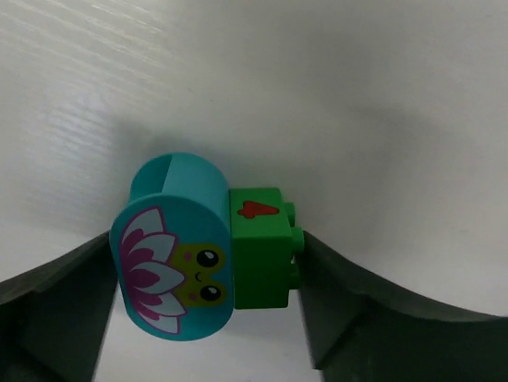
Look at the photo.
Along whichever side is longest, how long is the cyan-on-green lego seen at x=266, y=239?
about 0.042 meters

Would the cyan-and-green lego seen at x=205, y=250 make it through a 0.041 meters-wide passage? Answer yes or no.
no

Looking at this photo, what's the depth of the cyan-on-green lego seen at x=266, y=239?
about 0.108 meters

